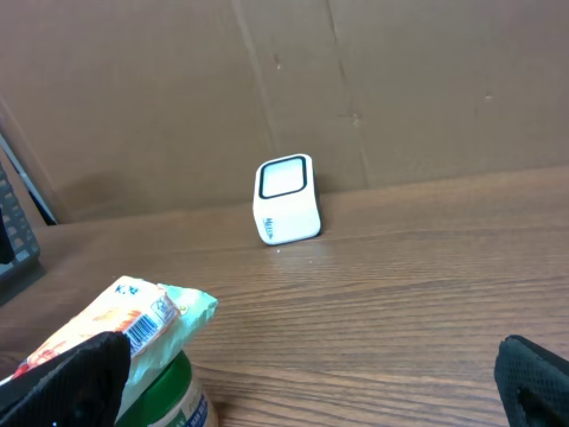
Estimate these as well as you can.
the spot at pixel column 343, row 308 or the spot at pixel column 219, row 295 farther away: the spot at pixel column 219, row 295
the spot at pixel column 487, row 36 behind the spot at pixel column 344, row 339 (depth): 12.8cm
depth at the spot at pixel column 249, row 165: 71.7cm
closest to lens, the spot at pixel column 81, row 298 or the spot at pixel column 456, row 275: the spot at pixel column 456, row 275
